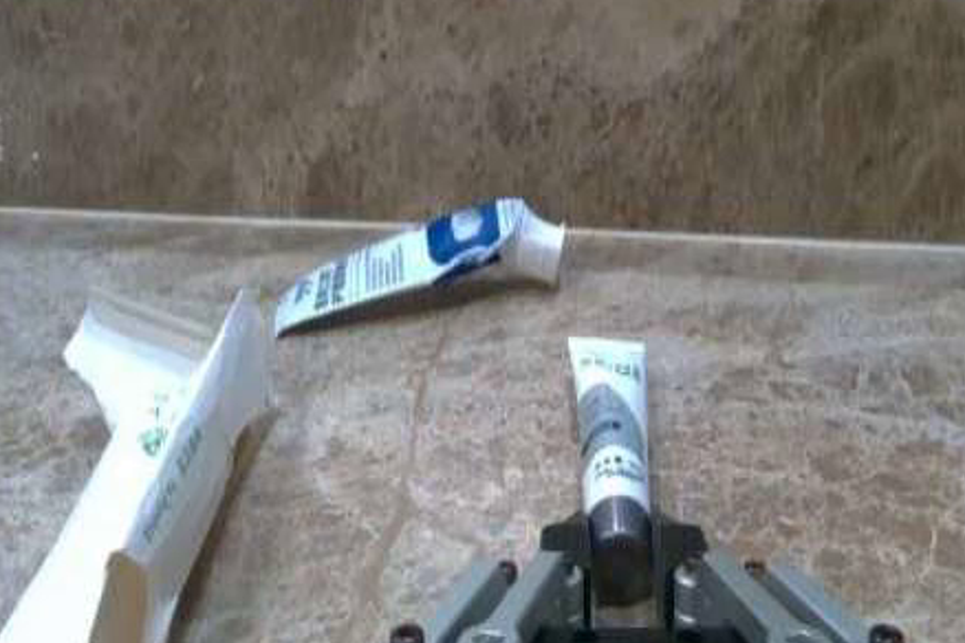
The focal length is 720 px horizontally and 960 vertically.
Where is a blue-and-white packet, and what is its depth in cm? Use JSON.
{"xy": [419, 258], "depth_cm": 37.4}
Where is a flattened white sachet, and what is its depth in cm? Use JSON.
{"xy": [135, 520], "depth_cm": 18.4}
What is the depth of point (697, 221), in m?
0.440
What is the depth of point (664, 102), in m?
0.424
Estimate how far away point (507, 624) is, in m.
0.148
